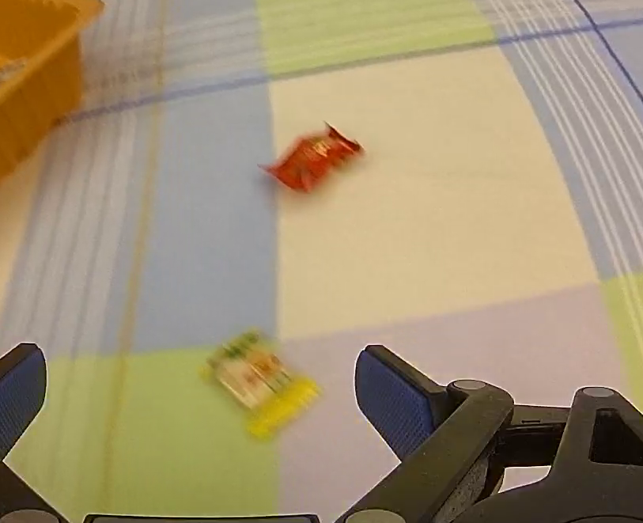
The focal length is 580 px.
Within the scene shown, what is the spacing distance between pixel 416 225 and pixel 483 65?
0.12m

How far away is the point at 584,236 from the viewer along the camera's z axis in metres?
0.26

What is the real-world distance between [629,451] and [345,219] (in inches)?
8.30

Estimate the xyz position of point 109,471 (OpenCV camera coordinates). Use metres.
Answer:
(-0.084, 0.089, 0.224)

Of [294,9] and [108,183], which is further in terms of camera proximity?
[294,9]

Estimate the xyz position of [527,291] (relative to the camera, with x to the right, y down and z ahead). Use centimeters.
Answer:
(9.1, 1.4, 24.9)

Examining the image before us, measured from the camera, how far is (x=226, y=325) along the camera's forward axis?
25.8cm

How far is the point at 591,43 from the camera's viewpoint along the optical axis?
12.97 inches

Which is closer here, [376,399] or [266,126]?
[376,399]

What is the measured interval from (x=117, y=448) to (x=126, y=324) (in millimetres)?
61

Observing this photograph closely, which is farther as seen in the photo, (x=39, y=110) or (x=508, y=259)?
(x=39, y=110)

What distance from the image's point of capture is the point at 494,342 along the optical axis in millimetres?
238

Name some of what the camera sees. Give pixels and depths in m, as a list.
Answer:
- small yellow snack (262, 380): 0.230 m

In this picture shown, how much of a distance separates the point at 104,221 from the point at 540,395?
23.0cm

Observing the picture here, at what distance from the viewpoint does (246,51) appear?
365 millimetres

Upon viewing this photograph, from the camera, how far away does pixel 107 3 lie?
43.0 cm

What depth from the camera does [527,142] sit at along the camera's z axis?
11.59 inches

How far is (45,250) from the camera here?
29.5 cm
